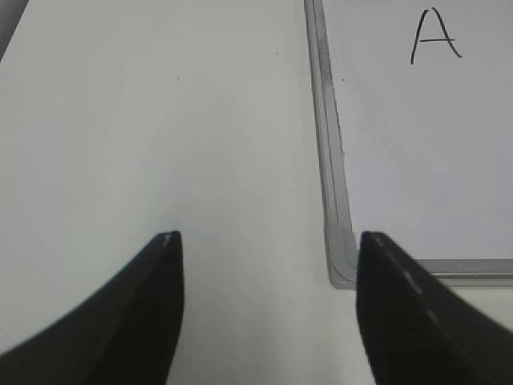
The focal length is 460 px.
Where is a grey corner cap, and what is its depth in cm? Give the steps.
Pixel: (342, 250)
Edge pixels: (339, 226), (345, 288)
Size in the image = √((345 - 339)² + (288 - 226)²) = 62 px
True size ≈ 4.9 cm
Depth = focal length × true size / size in the image = 460 × 4.9 / 62 = 36.4 cm
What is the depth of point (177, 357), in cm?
32.9
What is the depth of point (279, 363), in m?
0.324
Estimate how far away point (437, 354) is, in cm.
7.1
